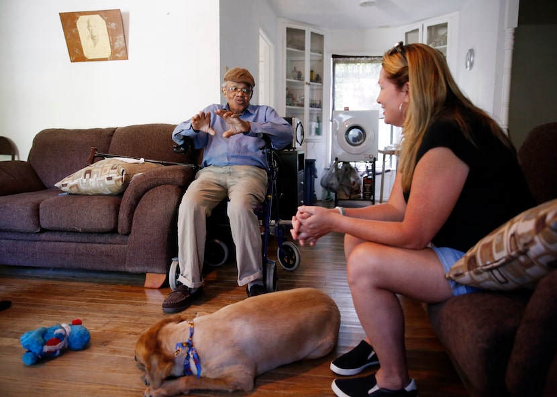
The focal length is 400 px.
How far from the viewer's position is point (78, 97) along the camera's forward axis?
356cm

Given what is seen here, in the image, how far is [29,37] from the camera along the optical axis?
3.55 meters

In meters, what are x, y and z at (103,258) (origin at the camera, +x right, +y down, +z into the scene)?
(-1.05, 0.36, 2.38)

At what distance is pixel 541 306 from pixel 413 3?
5.32 meters

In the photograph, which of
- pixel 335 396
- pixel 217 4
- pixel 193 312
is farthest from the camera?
pixel 217 4

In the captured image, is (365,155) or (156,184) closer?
(156,184)

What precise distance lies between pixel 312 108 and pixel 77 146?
3843mm

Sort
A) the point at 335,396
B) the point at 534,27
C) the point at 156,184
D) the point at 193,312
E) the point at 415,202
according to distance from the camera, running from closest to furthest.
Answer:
the point at 415,202, the point at 335,396, the point at 193,312, the point at 156,184, the point at 534,27

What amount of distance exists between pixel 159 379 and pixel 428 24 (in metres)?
6.11

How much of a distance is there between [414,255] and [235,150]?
1.66m

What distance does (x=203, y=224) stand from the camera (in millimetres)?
2166

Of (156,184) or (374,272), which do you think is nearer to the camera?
(374,272)

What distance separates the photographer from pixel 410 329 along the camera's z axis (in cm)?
176

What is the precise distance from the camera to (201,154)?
2.94m

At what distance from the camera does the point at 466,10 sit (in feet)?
16.7

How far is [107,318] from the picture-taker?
1.87 meters

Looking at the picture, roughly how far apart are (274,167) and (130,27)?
6.59ft

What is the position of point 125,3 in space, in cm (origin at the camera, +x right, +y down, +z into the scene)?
(-127, -163, 333)

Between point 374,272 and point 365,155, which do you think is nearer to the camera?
point 374,272

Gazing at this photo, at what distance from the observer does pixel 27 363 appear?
147 cm

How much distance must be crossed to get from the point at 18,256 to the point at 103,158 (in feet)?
2.90

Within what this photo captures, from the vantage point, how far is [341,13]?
550 cm

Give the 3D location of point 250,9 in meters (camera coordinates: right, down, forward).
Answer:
(-0.29, -1.96, 4.14)
